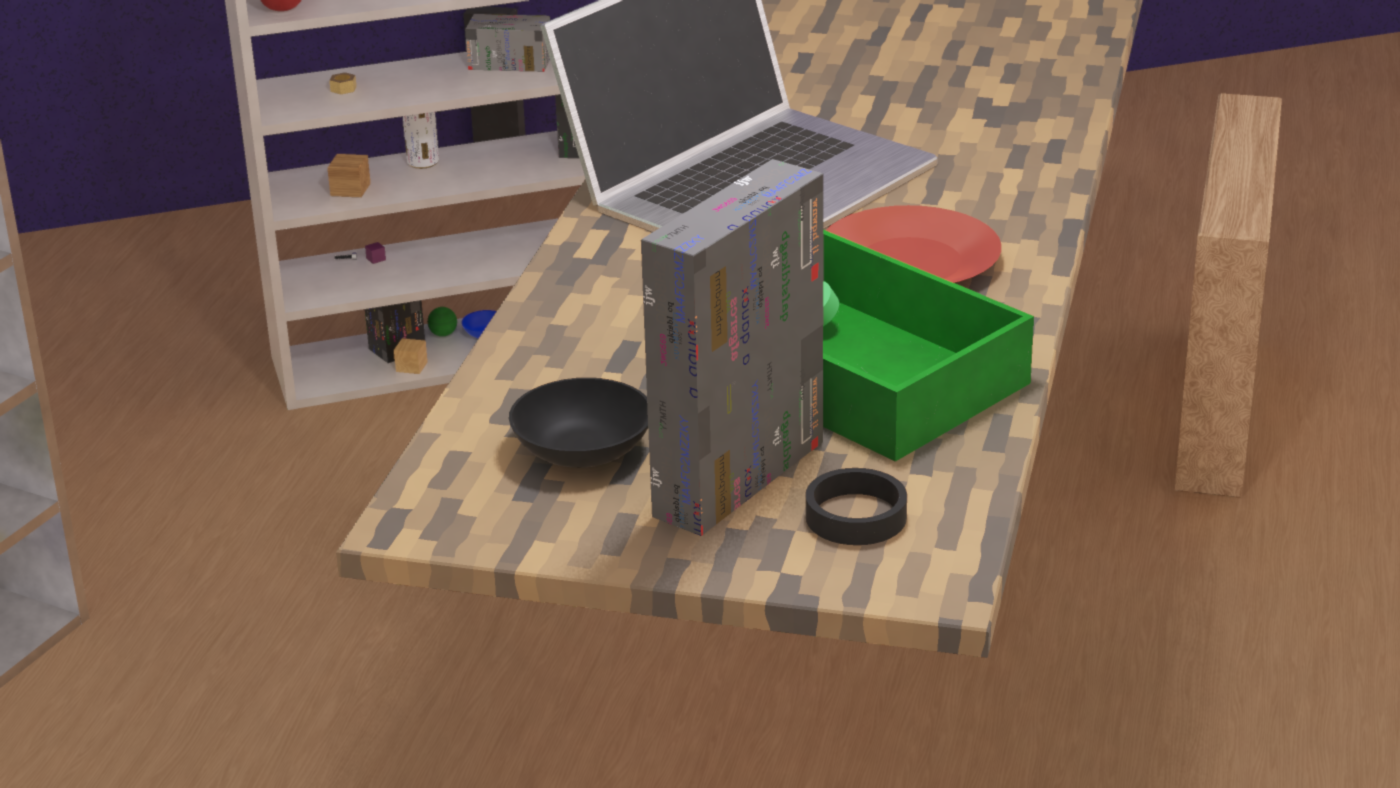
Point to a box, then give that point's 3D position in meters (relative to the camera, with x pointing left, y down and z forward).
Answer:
(734,343), at (-0.030, -0.044, 2.074)

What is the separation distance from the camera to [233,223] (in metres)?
4.62

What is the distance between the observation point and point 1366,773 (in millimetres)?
3118

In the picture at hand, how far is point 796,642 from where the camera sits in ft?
11.14

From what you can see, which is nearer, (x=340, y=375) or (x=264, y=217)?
(x=264, y=217)

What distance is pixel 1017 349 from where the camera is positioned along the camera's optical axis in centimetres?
230.4

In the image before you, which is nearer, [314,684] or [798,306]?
[798,306]

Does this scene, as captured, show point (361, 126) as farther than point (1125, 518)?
Yes

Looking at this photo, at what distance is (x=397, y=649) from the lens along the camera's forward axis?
340.4 centimetres

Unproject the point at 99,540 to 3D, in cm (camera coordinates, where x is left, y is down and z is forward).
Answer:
(92.2, 22.5, 366.7)

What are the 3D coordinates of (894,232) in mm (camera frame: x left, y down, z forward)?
(-213, -177, 2620)

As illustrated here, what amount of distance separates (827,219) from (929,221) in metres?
0.11

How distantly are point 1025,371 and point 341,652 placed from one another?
4.628 ft

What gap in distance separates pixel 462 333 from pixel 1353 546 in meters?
1.56

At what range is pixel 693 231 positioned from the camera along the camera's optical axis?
202.0 cm

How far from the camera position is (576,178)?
3.95 meters

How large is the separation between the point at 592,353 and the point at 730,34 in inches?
23.14

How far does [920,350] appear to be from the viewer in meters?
2.40

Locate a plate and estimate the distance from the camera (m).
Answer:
(925, 238), 2.612 m
